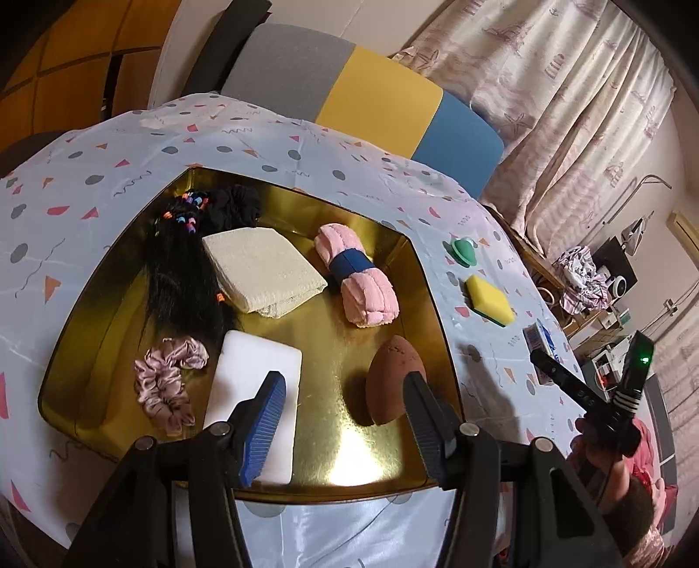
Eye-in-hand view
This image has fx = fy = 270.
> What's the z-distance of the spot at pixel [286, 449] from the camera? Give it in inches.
6
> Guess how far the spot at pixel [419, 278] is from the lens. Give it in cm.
28
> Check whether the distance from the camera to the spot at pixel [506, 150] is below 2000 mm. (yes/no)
yes
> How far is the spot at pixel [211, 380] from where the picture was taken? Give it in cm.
17
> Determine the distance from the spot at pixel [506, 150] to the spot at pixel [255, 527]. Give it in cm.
146
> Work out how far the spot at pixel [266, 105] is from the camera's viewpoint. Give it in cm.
72
